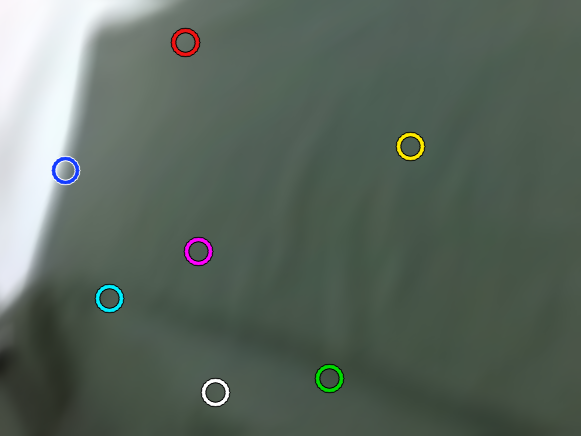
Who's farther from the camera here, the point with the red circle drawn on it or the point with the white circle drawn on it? Looking at the point with the red circle drawn on it and the point with the white circle drawn on it, the one further back is the point with the red circle drawn on it.
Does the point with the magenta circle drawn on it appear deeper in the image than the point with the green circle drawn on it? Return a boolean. true
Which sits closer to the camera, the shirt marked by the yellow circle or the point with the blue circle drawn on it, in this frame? When the shirt marked by the yellow circle and the point with the blue circle drawn on it are compared by distance to the camera, the closer is the shirt marked by the yellow circle.
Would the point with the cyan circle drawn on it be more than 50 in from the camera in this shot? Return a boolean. false
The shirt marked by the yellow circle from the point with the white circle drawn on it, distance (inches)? The segment joining the shirt marked by the yellow circle and the point with the white circle drawn on it has a length of 5.9 in.
